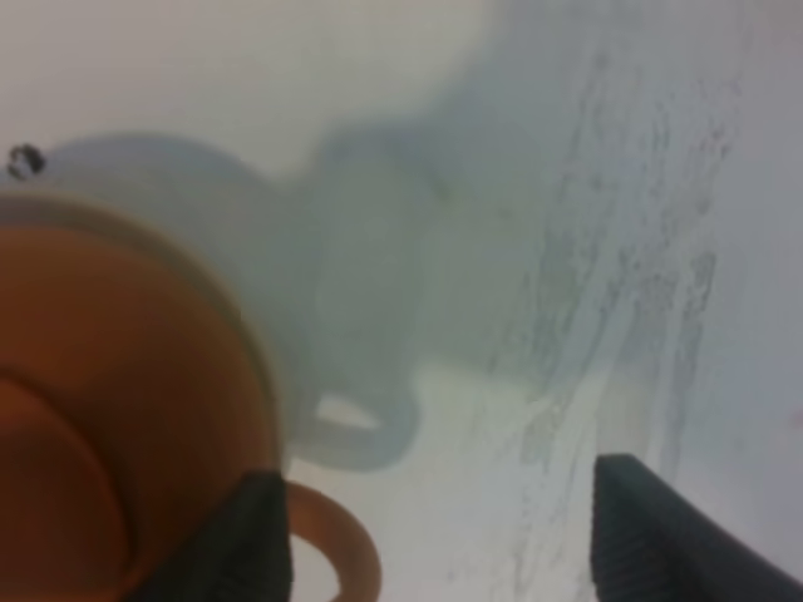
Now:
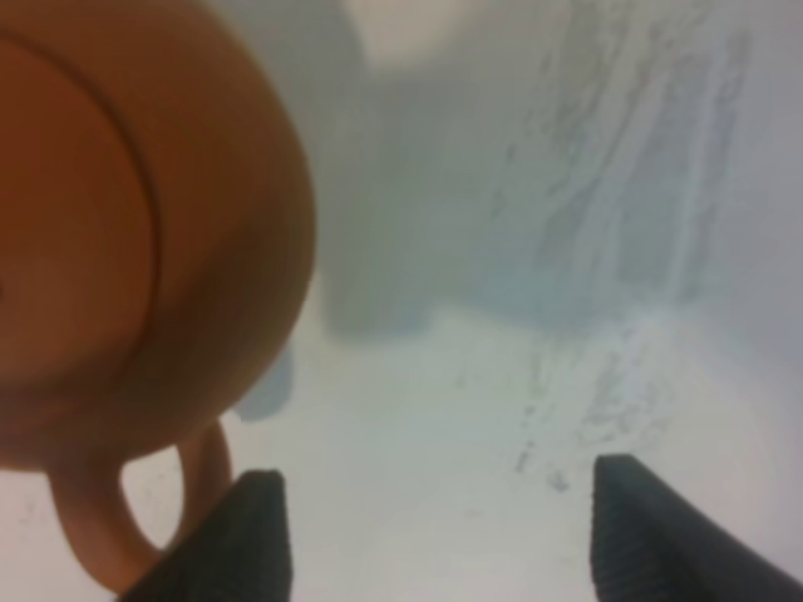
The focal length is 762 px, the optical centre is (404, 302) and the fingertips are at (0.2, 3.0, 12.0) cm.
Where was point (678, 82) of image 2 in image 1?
[647, 298]
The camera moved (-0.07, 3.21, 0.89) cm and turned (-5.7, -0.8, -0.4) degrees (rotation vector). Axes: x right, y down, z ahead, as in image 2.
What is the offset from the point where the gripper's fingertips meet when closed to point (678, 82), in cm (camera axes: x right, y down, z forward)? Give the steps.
Same point in image 1: (647, 298)
Lens distortion: small
Without the rotation = (647, 298) rotated by (5.7, 0.8, 0.4) degrees = (660, 223)
Shift in y = 223 - 82 = 141 px
Pixels from centre = 223 - 302 = -79 px
Depth = (focal length * move down - pixels from centre * move ahead) / shift = (762 * 3.21 - (-79) * 0.89) / 141 = (2446.02 - (-70.31)) / 141 = 2516.33 / 141 = 17.8 cm
Right of the camera = (x - centre x) * depth / focal length = (678 - 404) * 17.8 / 762 = 6.4 cm
Down from the camera = (y - centre y) * depth / focal length = (82 - 302) * 17.8 / 762 = -5.1 cm
From the fingertips = (right, down, depth) - fingertips = (6.4, -5.1, 17.8) - (0.2, 3.0, 12.0) = (6.2, -8.1, 5.8) cm
Would closing now pinch that exact spot? no
